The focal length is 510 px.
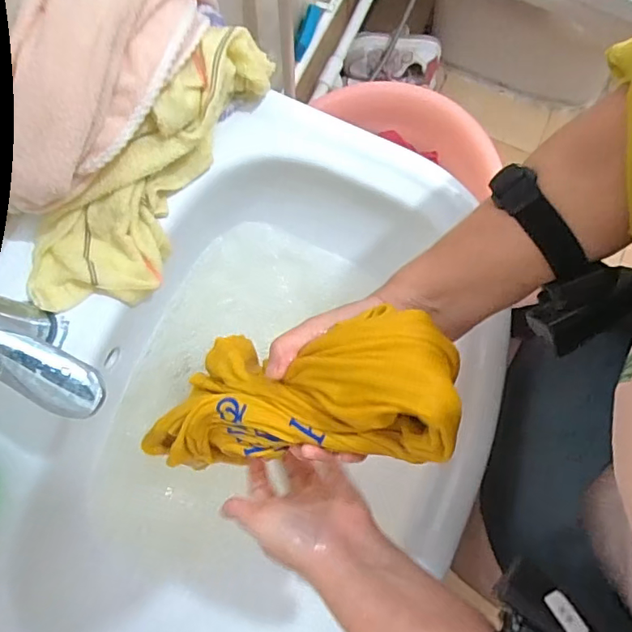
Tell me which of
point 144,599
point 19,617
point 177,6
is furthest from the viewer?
point 144,599

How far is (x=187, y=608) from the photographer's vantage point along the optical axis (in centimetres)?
46.0

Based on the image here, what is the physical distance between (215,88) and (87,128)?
101 mm

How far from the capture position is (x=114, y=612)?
1.460ft

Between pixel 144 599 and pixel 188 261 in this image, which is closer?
pixel 144 599

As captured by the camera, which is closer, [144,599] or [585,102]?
[144,599]

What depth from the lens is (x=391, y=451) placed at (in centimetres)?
29.9

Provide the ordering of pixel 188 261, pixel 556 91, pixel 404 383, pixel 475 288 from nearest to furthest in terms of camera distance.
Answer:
pixel 404 383 → pixel 475 288 → pixel 188 261 → pixel 556 91

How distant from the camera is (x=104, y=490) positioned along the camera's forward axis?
489 millimetres

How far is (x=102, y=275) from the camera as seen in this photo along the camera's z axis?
1.388 feet

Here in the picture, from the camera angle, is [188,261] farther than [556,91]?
No

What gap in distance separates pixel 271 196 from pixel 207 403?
0.800 ft

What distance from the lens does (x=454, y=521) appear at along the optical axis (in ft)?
1.42

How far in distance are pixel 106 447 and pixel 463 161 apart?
73.2 centimetres

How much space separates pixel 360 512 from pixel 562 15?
3.902 ft

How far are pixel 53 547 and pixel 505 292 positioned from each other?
43.7 cm

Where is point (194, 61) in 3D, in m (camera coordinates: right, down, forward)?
(-0.094, -0.196, 0.393)

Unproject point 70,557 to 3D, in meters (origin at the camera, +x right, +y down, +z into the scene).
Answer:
(-0.219, 0.217, 0.455)

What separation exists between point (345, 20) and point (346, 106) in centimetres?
41.1

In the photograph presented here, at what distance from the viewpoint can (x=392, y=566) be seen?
315mm

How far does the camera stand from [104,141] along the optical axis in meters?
0.37

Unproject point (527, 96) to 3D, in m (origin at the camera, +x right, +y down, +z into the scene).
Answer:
(0.579, -0.599, 1.388)

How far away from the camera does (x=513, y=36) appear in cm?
120.2
